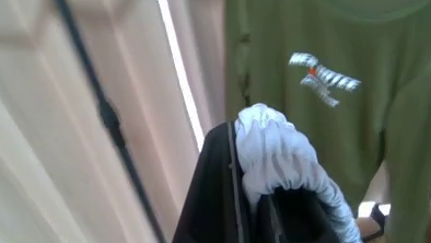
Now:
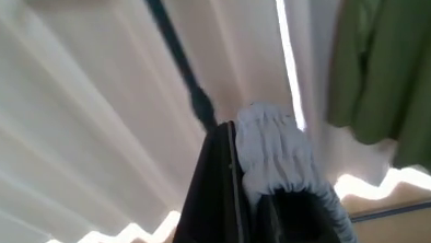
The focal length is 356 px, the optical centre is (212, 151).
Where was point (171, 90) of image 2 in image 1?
[86, 133]
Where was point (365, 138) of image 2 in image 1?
hidden
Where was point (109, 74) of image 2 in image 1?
[28, 114]
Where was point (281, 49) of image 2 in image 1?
[183, 95]
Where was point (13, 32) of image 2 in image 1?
out of view
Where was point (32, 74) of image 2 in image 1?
out of view
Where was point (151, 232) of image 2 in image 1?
out of view
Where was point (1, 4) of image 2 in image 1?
out of view
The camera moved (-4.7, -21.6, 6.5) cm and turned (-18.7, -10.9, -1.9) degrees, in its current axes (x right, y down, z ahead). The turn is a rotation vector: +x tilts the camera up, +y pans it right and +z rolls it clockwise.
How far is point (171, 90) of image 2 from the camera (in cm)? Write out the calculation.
Same point in image 1: (86, 133)
Lens distortion: small
Corrected for the turn = (86, 133) rotated by (18.7, 10.9, 1.9) degrees = (155, 10)
Disparity in y = 10 - 90 = -80 px
Pixels from centre = 10 - 151 = -141 px
Depth = (focal length * move down - pixels from centre * move ahead) / disparity = (356 * (-21.6) - (-141) * 6.5) / (-80) = (-7689.6 - (-916.5)) / (-80) = -6773.1 / (-80) = 84.7 cm
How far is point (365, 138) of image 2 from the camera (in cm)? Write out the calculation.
Same point in image 1: hidden, so can't triangulate
Depth ~ 93.8 cm
